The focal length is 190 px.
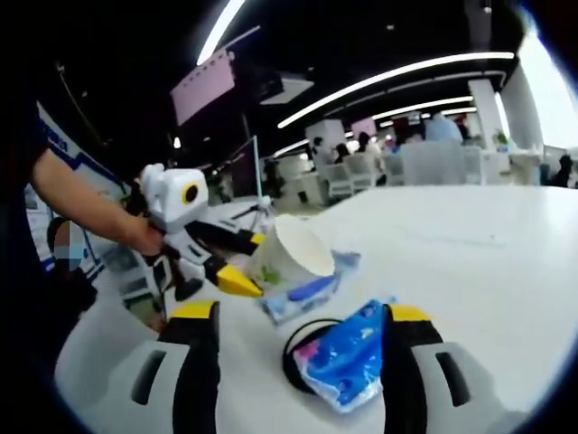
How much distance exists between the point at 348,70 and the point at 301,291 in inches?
158.47

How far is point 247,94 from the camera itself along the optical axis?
0.582 m

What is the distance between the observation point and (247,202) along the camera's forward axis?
0.774 m

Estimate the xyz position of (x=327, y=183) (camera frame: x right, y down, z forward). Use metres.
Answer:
(0.551, -0.674, 3.521)

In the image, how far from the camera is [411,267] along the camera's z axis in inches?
12.47

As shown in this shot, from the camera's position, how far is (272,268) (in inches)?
6.71

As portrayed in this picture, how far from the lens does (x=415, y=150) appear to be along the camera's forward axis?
40.10 inches

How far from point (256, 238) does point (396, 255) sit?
0.303m

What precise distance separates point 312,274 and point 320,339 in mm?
107

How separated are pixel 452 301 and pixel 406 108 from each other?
237.68 inches

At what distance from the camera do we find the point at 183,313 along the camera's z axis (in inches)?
3.07

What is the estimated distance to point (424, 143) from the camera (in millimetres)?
963

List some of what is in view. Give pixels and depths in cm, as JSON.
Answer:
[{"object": "blue packet", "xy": [347, 357], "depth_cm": 14.8}]

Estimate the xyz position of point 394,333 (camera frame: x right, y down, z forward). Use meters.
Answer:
(0.046, 0.055, 0.072)

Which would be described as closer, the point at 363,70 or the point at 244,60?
the point at 244,60

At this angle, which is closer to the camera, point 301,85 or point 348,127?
point 301,85

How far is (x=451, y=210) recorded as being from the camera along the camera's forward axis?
1.554ft

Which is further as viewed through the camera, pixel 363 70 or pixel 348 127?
pixel 348 127
